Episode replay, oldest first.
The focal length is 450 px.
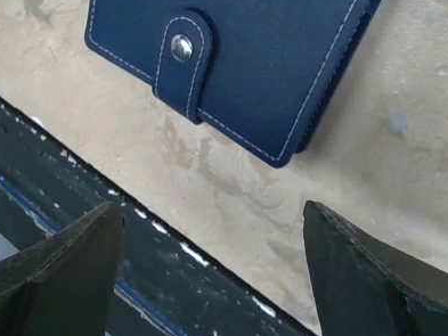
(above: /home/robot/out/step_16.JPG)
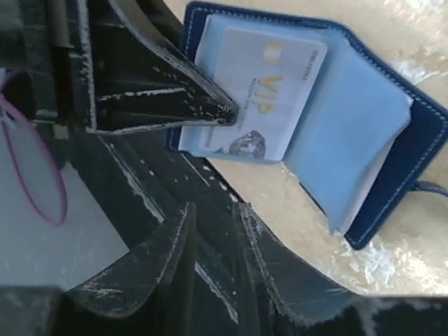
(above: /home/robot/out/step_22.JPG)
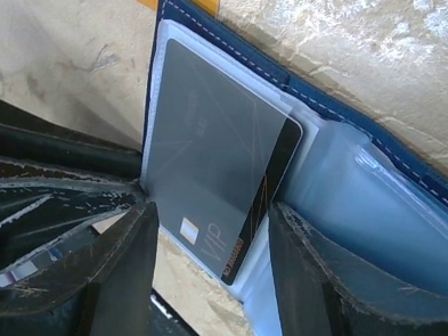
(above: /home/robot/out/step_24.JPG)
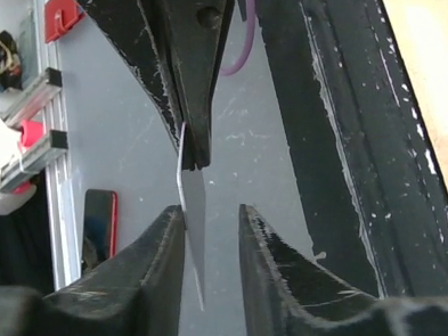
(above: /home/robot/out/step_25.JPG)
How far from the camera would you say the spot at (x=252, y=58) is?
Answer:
From where the picture was taken, the spot at (x=252, y=58) is about 0.429 m away.
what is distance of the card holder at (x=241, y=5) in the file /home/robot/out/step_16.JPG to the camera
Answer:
Relative to the camera, the card holder at (x=241, y=5) in the file /home/robot/out/step_16.JPG sits at a depth of 0.145 m.
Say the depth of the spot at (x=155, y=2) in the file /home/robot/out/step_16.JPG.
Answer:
From the lens, the spot at (x=155, y=2) in the file /home/robot/out/step_16.JPG is about 0.161 m away.
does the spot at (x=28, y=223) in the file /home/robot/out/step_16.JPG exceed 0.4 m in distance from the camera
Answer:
no
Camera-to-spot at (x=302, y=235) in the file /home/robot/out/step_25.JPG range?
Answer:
The camera sees the spot at (x=302, y=235) in the file /home/robot/out/step_25.JPG at a depth of 0.378 m.
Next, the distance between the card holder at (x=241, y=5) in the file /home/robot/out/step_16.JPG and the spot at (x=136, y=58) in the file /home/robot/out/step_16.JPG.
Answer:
Straight-line distance, the card holder at (x=241, y=5) in the file /home/robot/out/step_16.JPG to the spot at (x=136, y=58) in the file /home/robot/out/step_16.JPG: 0.054 m.
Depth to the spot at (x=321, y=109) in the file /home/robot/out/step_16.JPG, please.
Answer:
From where the picture was taken, the spot at (x=321, y=109) in the file /home/robot/out/step_16.JPG is about 0.155 m away.
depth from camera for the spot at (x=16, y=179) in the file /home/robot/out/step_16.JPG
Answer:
In camera coordinates, the spot at (x=16, y=179) in the file /home/robot/out/step_16.JPG has a depth of 0.296 m.
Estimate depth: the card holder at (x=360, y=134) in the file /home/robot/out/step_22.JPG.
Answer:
The card holder at (x=360, y=134) in the file /home/robot/out/step_22.JPG appears at a camera distance of 0.222 m.
